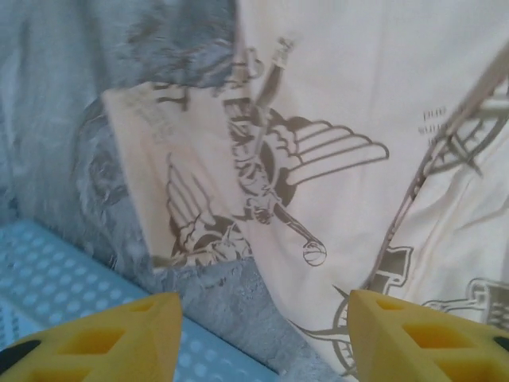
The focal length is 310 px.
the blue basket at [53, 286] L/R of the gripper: Left
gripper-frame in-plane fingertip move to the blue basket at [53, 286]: Left: 179 mm, down: 116 mm
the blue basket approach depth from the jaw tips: 134 mm
